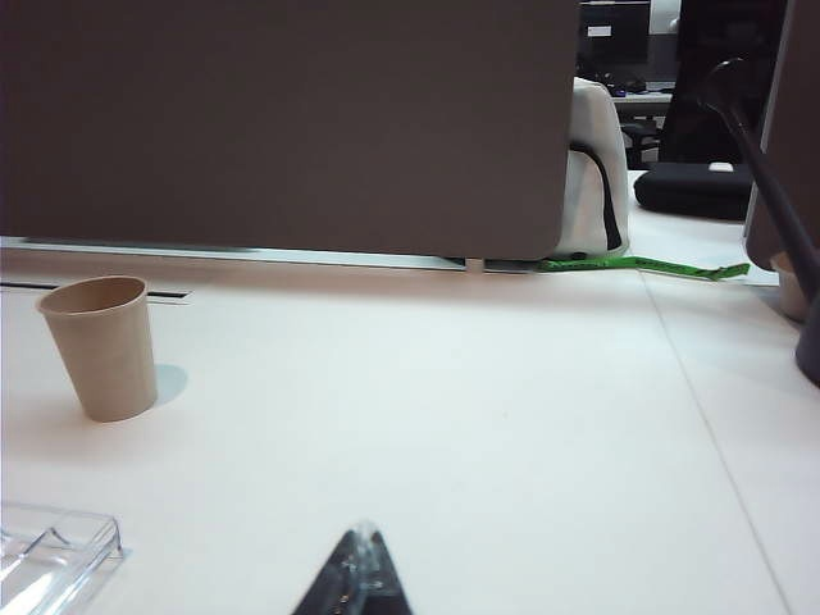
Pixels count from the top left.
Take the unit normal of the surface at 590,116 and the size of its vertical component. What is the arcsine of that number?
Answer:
1°
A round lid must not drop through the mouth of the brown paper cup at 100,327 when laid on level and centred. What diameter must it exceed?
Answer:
68 mm
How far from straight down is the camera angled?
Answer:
66°
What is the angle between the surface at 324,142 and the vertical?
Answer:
1°
